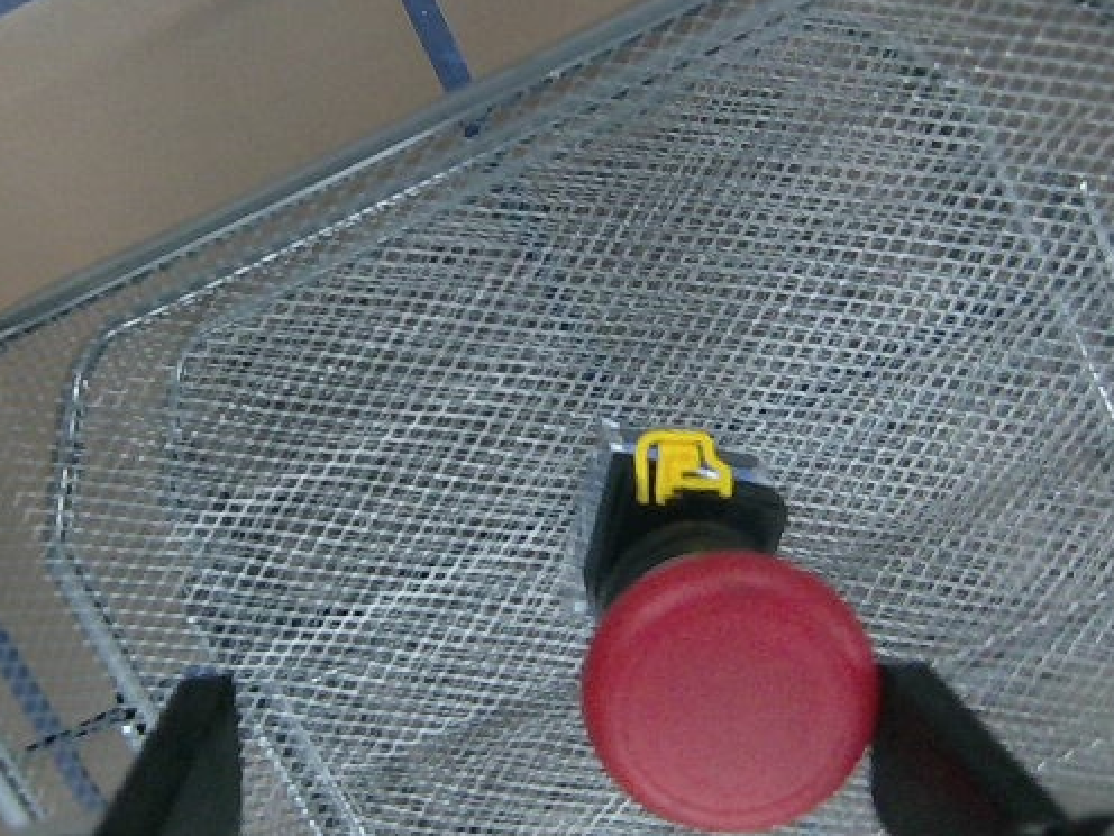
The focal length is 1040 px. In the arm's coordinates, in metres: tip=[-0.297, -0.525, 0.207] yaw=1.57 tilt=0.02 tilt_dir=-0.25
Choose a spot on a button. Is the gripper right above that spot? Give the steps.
Button: pixel (726, 688)
Going straight down, the gripper lands at: (510, 421)
Gap right in the image ≈ 0.023 m
Gap up in the image ≈ 0.010 m, after correcting for the viewing angle (in raw pixels, the point is below the landing spot)
Image right, in the arm's axes = (cos(yaw), sin(yaw)) = (cos(1.57), sin(1.57)) = (0.001, 1.000)
Image up, in the arm's axes = (-sin(yaw), cos(yaw)) = (-1.000, 0.001)
Move = gap right · image right + gap up · image up = 0.023 · (0.001, 1.000) + 0.010 · (-1.000, 0.001) = (-0.010, 0.023) m
Target = tip + move = (-0.297, -0.525) + (-0.010, 0.023) = (-0.307, -0.502) m
Distance to move = √((-0.010)² + 0.023²) = 0.025 m
Lined up (within 0.02 m)? 0.025 ≥ 0.02, so no
